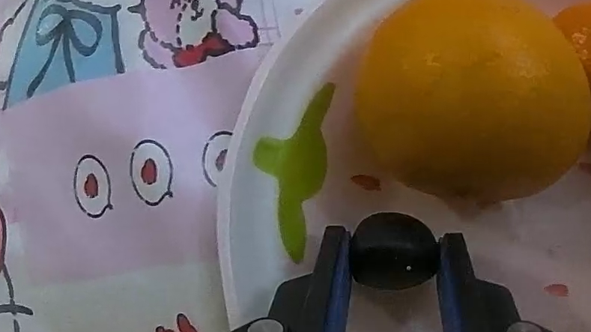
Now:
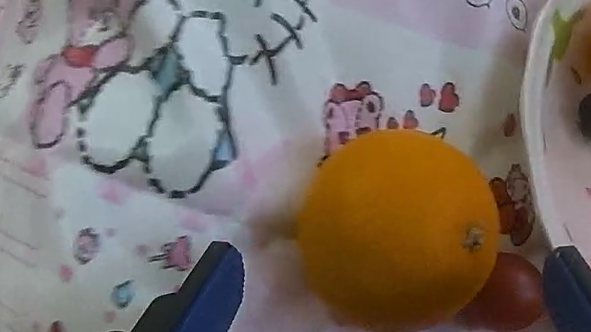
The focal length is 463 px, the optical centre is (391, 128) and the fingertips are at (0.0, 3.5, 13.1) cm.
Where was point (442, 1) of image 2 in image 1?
[121, 218]
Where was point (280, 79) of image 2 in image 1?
out of view
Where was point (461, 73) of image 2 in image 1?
[182, 299]
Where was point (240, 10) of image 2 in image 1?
out of view
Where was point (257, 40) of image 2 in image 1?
out of view
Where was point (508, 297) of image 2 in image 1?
out of view
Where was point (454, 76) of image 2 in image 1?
[179, 305]
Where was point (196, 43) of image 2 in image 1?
out of view
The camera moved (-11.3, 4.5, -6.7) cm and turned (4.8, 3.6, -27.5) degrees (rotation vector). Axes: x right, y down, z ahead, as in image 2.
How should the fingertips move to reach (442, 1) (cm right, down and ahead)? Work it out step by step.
Same point in image 1: (121, 218)
Lens distortion: too large to triangulate
Estimated depth: about 17.9 cm
Right of the camera: about 2.0 cm
Down from the camera: about -5.1 cm
From the fingertips = (right, down, depth) - fingertips = (2.0, -5.1, 17.9) - (0.0, 3.5, 13.1) = (2.0, -8.6, 4.8) cm
Between the fingers? no
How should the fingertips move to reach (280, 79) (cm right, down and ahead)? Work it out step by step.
Same point in image 1: out of view, so can't triangulate
Estimated depth: about 15.0 cm
Right of the camera: about -3.7 cm
Down from the camera: about -1.7 cm
From the fingertips = (right, down, depth) - fingertips = (-3.7, -1.7, 15.0) - (0.0, 3.5, 13.1) = (-3.7, -5.2, 1.9) cm
Between the fingers? no
